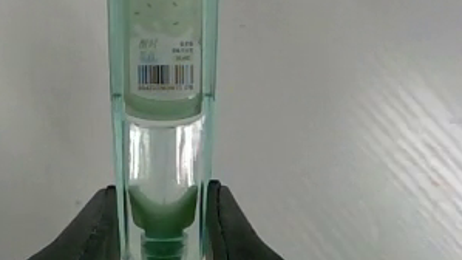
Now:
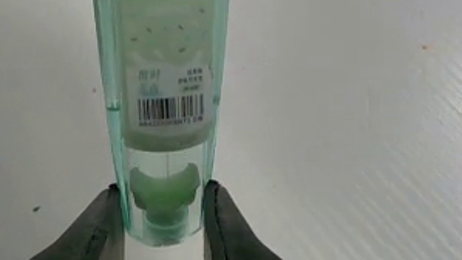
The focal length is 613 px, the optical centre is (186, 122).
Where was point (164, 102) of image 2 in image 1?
moved
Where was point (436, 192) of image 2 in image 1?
out of view
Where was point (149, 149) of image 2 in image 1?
moved
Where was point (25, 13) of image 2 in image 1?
out of view
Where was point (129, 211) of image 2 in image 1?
on the gripper
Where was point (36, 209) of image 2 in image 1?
out of view
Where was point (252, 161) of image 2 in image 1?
out of view
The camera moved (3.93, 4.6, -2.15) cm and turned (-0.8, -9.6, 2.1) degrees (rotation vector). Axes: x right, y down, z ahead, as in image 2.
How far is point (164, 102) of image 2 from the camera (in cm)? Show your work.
In image 1: it moved, so can't triangulate
Depth by eye ≈ 12.7 cm
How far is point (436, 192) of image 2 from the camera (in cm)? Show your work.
In image 1: out of view, so can't triangulate
Depth by eye ≈ 25.7 cm
